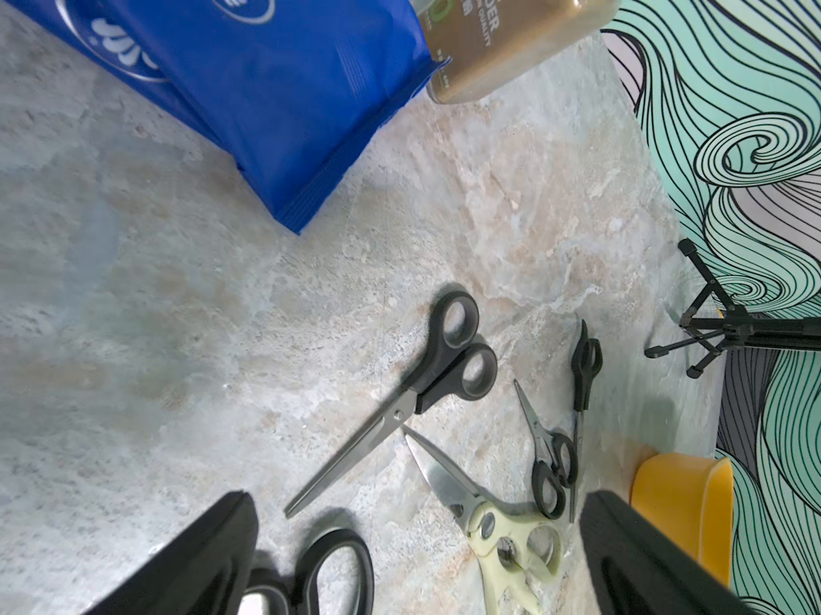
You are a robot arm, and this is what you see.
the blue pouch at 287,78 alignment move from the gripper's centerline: Left: 1.8 inches / up: 4.0 inches
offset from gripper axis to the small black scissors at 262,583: Left: 2.4 inches / down: 2.4 inches
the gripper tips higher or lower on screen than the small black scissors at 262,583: Higher
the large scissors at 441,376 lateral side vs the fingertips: Right
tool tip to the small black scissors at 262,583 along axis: 0.5 inches
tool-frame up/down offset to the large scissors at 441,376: Down: 1.1 inches
